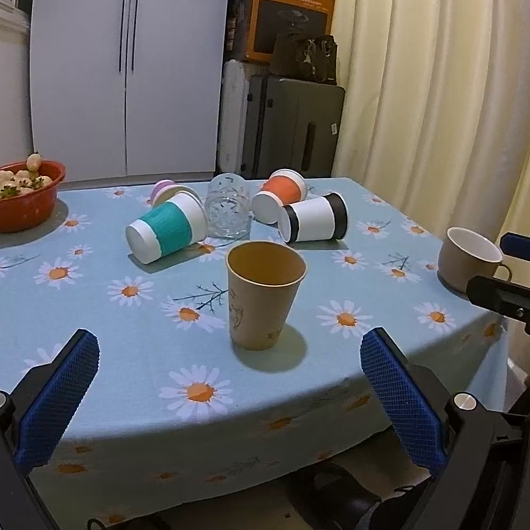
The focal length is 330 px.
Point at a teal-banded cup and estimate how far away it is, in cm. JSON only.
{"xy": [167, 235], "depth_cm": 39.4}
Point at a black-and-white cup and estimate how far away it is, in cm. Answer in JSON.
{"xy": [314, 218], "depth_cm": 45.9}
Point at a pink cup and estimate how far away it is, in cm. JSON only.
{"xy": [167, 192], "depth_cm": 44.6}
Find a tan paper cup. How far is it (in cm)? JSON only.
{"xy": [264, 294], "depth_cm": 25.8}
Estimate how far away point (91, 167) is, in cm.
160.4
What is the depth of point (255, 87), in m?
1.382
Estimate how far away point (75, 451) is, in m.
0.204
